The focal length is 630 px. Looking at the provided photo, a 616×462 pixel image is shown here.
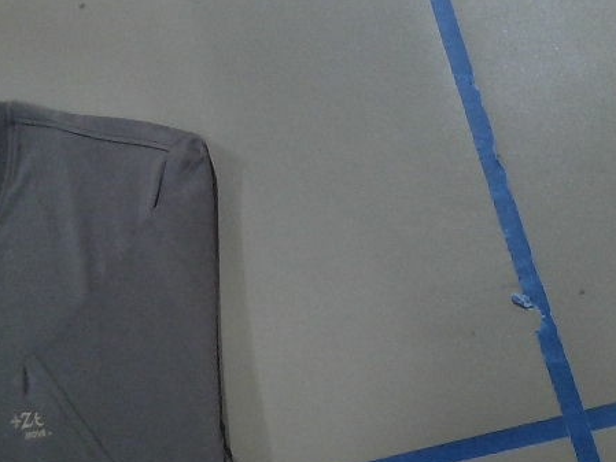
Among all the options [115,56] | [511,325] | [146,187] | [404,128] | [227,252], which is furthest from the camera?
[115,56]

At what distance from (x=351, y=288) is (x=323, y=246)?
0.03m

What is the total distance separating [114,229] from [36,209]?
0.06 meters

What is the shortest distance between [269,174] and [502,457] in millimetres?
193

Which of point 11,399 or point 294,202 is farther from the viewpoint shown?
point 11,399

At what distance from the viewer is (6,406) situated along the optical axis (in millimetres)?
400

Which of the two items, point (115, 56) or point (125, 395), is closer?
point (125, 395)

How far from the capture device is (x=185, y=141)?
1.253 ft

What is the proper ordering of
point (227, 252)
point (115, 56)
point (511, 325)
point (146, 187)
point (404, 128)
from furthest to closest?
point (115, 56), point (146, 187), point (227, 252), point (404, 128), point (511, 325)

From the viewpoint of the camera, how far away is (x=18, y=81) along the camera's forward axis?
43.8 cm

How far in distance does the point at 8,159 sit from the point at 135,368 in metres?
0.17

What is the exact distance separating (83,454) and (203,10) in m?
0.27

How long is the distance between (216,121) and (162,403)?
6.53 inches

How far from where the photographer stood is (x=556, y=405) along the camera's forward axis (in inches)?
11.36

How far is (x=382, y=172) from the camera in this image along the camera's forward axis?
13.29 inches

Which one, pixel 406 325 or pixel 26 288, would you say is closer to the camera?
pixel 406 325

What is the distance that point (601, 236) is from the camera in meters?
0.29

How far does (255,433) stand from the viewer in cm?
34.1

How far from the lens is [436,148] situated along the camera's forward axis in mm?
329

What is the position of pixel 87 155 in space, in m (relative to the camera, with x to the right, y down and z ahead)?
(-0.138, -0.047, 0.409)

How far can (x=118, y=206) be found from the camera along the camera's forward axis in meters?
0.40

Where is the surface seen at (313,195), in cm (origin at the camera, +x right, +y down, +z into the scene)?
(0.3, -2.0, 35.0)

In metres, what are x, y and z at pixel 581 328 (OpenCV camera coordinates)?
(0.128, 0.046, 0.290)
